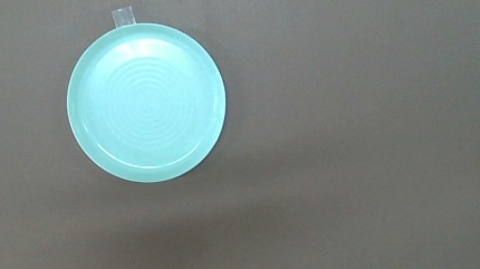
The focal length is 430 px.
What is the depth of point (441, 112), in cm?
50.5
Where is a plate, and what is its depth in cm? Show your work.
Position in the image: (146, 89)
Edges: (146, 23), (146, 181)
Span in the image = 181 - 23 = 158 px
True span: about 18.5 cm
Distance from the camera = focal length * true span / span in the image = 430 * 18.5 / 158 = 50.3 cm
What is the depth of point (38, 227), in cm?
54.4
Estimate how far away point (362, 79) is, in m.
0.504
